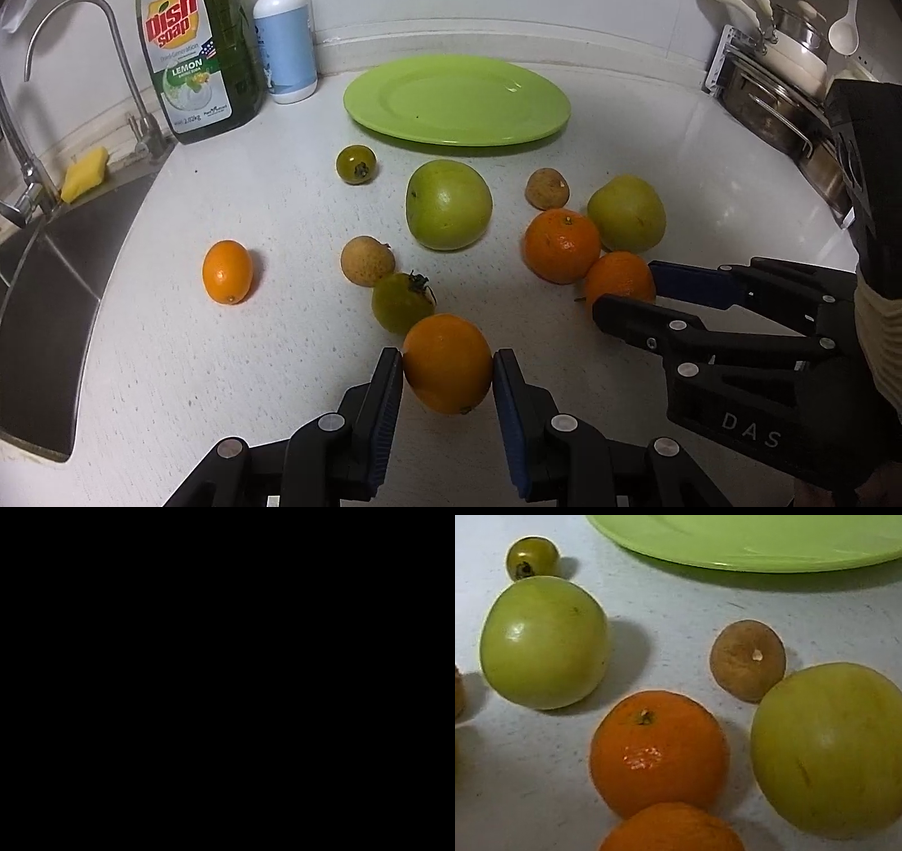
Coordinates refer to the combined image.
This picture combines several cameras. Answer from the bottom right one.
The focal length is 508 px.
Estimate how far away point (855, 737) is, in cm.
12.0
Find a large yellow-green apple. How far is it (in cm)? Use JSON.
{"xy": [836, 750], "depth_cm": 12.1}
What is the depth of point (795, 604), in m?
0.221
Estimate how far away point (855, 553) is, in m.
0.215
